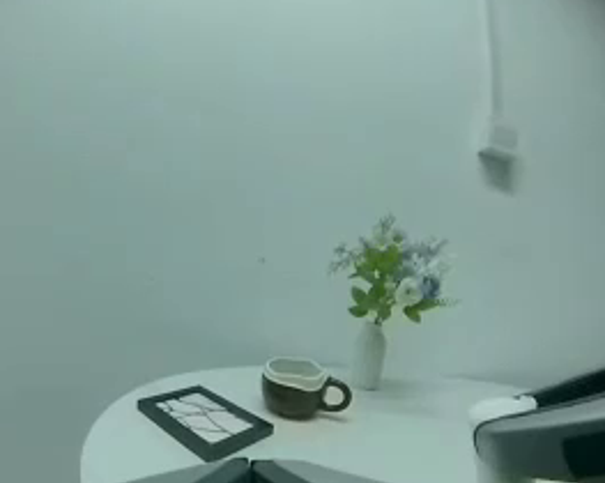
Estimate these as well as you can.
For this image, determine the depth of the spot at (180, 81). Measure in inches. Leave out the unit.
28.6
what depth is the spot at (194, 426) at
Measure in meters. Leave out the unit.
0.364
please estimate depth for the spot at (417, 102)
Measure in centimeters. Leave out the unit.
80.5
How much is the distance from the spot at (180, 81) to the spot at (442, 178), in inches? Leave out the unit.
24.8
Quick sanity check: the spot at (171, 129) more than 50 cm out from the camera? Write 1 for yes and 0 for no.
1
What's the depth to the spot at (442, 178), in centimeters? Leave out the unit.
80.4
